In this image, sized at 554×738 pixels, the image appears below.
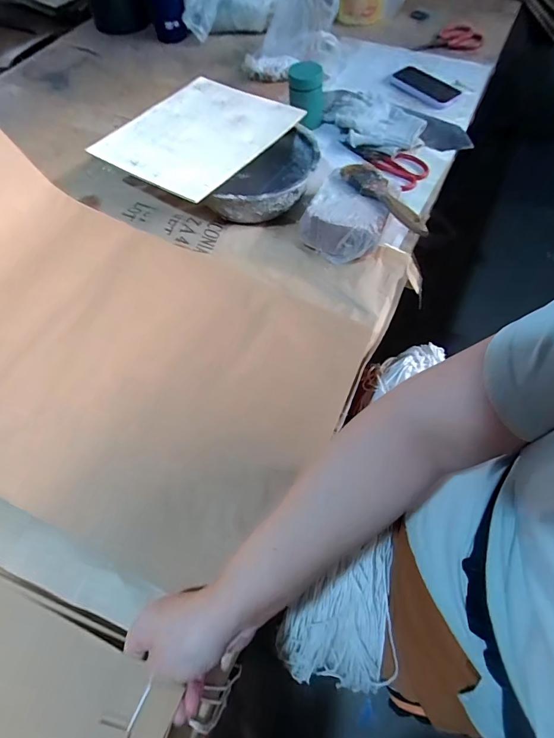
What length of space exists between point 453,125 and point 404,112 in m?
0.101

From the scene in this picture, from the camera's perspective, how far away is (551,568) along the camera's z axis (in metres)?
0.219

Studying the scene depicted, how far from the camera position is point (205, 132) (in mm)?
635

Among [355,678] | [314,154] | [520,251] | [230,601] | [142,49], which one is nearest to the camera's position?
[230,601]

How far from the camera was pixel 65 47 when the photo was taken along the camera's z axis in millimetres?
1055

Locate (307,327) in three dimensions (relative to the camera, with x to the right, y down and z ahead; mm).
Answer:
(42, -57, 522)

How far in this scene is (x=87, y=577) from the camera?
379 mm

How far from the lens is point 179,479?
417 millimetres

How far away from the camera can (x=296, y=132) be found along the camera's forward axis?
644 mm

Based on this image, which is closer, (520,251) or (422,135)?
(422,135)

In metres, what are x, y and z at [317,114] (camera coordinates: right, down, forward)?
(0.081, -0.505, 0.764)

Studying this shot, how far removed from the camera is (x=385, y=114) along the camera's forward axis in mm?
724

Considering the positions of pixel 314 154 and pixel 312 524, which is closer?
pixel 312 524

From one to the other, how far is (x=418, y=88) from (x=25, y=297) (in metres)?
0.865

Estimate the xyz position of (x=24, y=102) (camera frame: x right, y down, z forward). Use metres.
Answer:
(-0.580, -0.611, 0.881)

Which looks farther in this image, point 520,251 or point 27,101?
point 520,251

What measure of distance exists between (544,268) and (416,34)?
1037mm

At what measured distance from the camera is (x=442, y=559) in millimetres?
369

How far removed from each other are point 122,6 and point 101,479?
123.4 centimetres

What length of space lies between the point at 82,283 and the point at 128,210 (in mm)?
228

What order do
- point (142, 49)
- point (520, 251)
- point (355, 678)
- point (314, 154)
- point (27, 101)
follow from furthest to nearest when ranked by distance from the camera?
point (520, 251)
point (142, 49)
point (27, 101)
point (314, 154)
point (355, 678)

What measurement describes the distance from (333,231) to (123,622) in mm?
526

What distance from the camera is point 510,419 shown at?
0.246m
